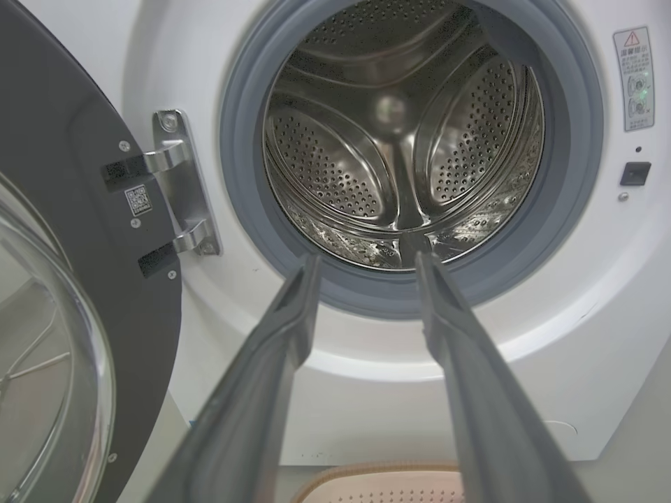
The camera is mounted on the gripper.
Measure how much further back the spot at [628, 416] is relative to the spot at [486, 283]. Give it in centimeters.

20 centimetres.

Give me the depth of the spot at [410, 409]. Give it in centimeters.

46 centimetres.

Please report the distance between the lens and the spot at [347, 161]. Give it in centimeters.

69 centimetres.

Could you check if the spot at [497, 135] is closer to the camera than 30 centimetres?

No.

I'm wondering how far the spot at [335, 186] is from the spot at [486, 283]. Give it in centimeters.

43 centimetres.

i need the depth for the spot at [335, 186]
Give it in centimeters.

72 centimetres.

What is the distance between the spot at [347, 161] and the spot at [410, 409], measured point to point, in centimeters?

47 centimetres.

